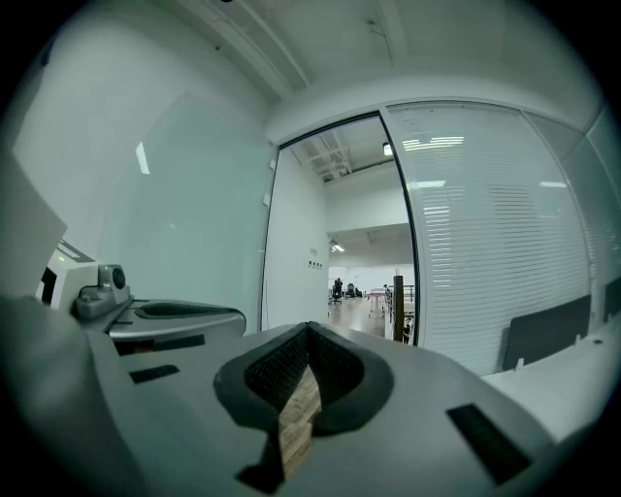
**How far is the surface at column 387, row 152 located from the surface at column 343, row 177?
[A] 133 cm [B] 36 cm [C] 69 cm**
[A] 133 cm

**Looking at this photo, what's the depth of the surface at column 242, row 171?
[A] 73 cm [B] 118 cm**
[B] 118 cm

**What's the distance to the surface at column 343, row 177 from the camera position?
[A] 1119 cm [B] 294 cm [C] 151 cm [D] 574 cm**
[B] 294 cm

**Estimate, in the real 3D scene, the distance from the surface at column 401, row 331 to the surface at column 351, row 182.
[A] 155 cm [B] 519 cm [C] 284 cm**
[C] 284 cm

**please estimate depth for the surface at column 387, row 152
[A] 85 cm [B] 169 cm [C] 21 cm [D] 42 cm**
[B] 169 cm

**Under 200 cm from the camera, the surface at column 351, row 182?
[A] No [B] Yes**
[A] No

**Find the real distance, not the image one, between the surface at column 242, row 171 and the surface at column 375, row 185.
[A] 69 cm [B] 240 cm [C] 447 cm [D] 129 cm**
[B] 240 cm

